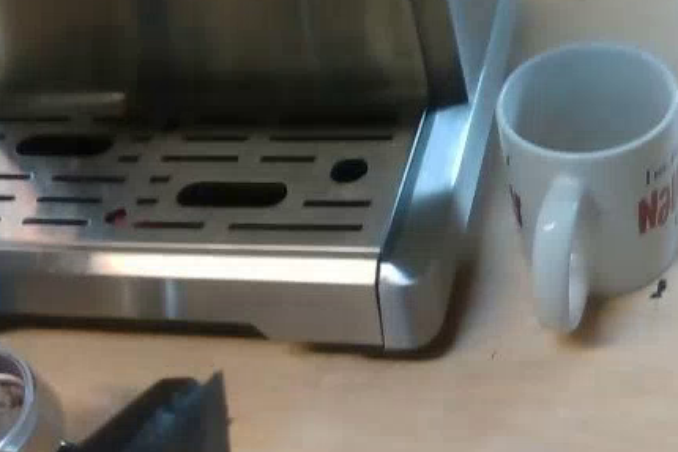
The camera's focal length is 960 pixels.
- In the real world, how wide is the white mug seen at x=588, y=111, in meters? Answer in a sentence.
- In reality, the white mug seen at x=588, y=111 is 0.077 m wide.
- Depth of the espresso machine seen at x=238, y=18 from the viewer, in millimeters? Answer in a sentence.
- The espresso machine seen at x=238, y=18 is at a depth of 491 mm.
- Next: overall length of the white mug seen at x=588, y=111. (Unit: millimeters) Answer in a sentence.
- In the real world, the longest dimension of the white mug seen at x=588, y=111 is about 120 mm.
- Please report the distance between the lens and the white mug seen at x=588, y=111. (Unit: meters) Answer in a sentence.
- The distance between the lens and the white mug seen at x=588, y=111 is 0.470 m.
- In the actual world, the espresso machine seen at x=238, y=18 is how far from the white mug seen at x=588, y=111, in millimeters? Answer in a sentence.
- The real-world distance between the espresso machine seen at x=238, y=18 and the white mug seen at x=588, y=111 is approximately 184 mm.
